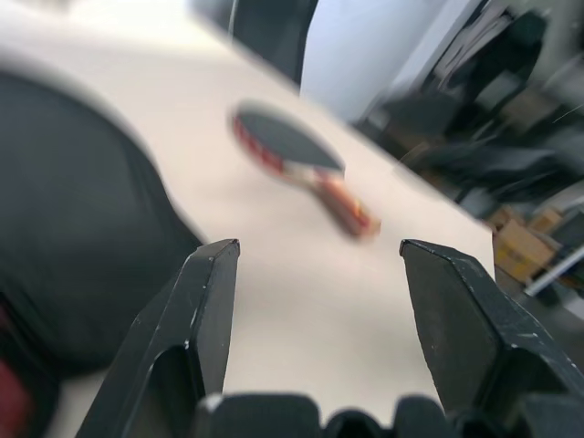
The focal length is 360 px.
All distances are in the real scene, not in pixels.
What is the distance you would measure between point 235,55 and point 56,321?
74.4 centimetres

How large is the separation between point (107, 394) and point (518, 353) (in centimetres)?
6.8

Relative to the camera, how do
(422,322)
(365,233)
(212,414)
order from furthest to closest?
1. (365,233)
2. (422,322)
3. (212,414)

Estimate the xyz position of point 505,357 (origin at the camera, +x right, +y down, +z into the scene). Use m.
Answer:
(0.037, 0.023, 0.061)

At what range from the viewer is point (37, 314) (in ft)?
0.54

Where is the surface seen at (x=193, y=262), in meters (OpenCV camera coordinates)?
(-0.021, 0.009, 0.077)

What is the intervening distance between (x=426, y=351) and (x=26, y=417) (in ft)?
0.49

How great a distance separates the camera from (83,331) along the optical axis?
16.8 cm

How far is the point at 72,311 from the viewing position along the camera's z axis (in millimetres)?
172

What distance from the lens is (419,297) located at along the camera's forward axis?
9.4 centimetres

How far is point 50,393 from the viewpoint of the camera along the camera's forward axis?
0.478 feet

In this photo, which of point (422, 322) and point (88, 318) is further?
point (88, 318)

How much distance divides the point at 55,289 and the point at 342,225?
27.5cm

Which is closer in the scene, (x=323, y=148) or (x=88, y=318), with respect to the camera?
(x=88, y=318)

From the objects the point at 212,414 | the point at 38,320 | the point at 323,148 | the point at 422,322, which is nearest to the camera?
the point at 212,414

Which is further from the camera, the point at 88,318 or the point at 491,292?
the point at 88,318

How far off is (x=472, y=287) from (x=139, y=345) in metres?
0.06

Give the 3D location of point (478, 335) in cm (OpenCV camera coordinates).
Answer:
(3.4, 2.1, 6.5)

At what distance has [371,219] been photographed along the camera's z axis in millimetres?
380

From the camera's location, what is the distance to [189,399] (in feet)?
0.21

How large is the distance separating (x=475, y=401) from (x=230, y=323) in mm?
53

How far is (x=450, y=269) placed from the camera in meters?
0.08

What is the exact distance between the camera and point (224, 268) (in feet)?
0.27
